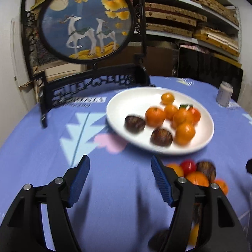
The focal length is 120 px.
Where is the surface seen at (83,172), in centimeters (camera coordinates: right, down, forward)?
(-3.8, 4.2, 9.7)

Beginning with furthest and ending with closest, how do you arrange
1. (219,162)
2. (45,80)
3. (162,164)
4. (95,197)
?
(45,80), (219,162), (95,197), (162,164)

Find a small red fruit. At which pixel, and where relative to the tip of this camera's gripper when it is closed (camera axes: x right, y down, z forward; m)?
(188,165), offset (0.102, 0.024, 0.028)

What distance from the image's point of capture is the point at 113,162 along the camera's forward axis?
193mm

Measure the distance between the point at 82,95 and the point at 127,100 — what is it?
0.527 ft

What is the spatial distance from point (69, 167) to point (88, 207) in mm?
78

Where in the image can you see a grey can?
(224,94)

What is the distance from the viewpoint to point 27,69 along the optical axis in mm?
213

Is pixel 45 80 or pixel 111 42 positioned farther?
pixel 111 42

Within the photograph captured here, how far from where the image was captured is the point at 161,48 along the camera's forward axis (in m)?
0.900

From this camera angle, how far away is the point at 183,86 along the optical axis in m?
0.482

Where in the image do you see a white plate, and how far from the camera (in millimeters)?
(122, 101), 313 millimeters

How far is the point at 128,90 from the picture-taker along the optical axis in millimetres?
333

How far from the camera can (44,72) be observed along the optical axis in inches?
9.89

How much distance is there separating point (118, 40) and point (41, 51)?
50.20 inches

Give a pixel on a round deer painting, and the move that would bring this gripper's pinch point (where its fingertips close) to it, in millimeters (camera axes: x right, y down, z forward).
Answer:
[86,29], offset (-105, -313, 112)

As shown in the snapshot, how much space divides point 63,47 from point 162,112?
31.0 centimetres

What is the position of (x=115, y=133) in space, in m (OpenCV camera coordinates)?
(-0.022, 0.016, 0.248)

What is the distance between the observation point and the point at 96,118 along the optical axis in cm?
28.7

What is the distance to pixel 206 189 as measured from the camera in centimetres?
6.4

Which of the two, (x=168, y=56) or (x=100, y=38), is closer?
(x=100, y=38)
